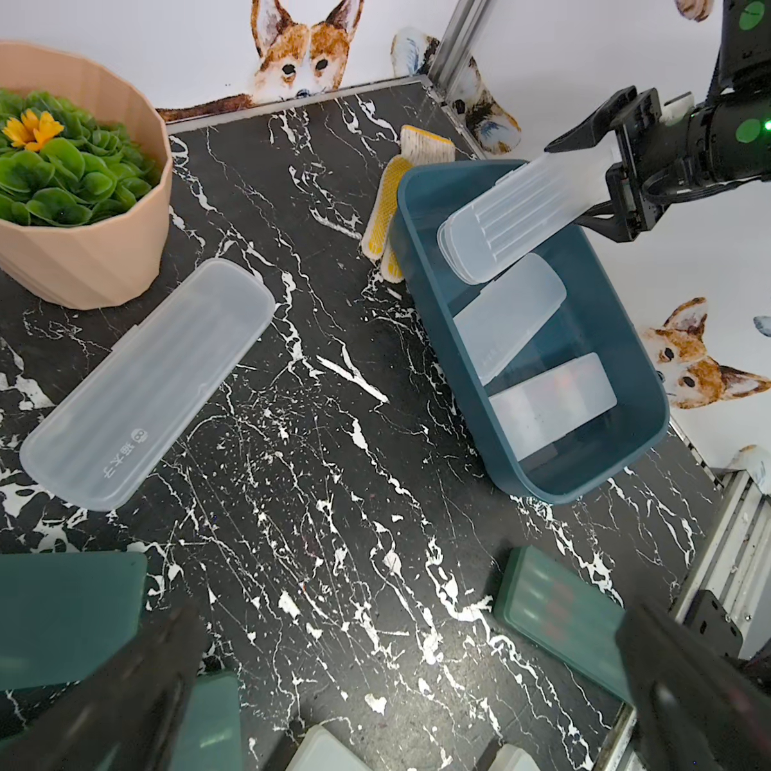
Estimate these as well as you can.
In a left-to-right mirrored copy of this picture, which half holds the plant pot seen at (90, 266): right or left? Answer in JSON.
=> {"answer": "right"}
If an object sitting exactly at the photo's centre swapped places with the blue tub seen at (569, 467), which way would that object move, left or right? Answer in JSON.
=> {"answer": "right"}
